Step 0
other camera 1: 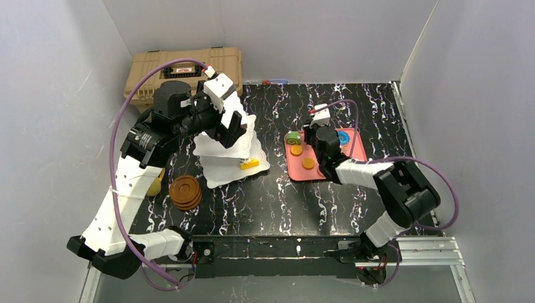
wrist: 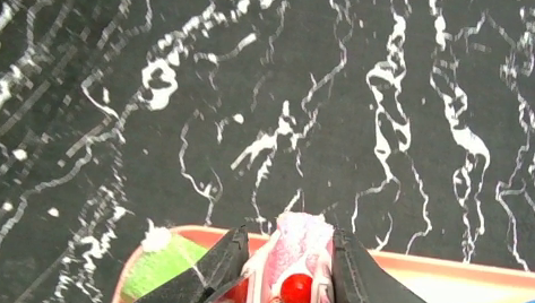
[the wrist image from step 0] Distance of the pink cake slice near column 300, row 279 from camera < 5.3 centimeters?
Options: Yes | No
No
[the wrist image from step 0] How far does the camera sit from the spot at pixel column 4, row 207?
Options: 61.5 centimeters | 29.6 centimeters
29.6 centimeters
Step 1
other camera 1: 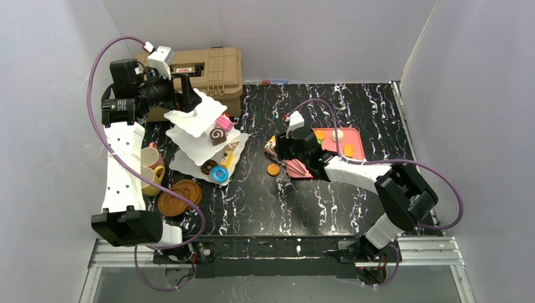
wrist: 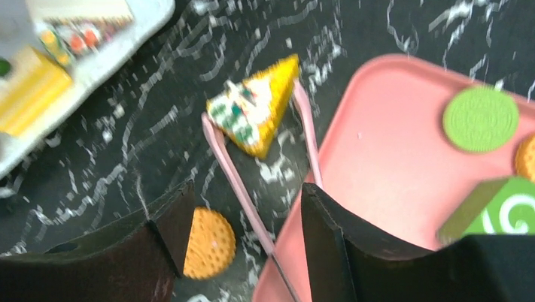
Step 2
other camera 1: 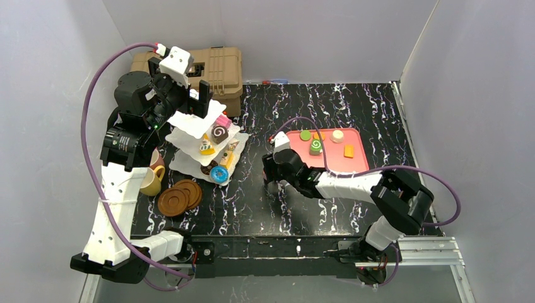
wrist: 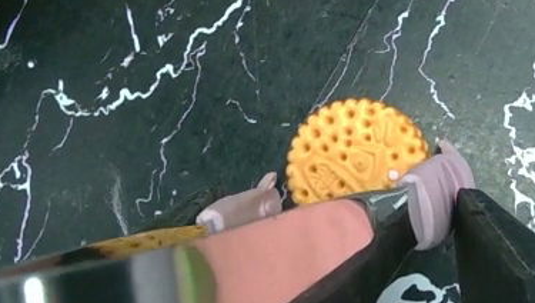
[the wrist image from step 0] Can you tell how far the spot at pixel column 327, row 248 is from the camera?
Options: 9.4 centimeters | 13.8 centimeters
13.8 centimeters
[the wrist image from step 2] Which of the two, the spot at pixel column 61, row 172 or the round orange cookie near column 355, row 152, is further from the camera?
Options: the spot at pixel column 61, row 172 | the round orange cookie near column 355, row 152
the spot at pixel column 61, row 172
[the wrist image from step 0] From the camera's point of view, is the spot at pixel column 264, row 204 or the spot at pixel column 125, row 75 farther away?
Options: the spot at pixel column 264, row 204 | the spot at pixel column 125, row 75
the spot at pixel column 125, row 75
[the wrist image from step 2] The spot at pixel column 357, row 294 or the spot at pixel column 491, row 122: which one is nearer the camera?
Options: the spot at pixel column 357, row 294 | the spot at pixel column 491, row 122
the spot at pixel column 357, row 294
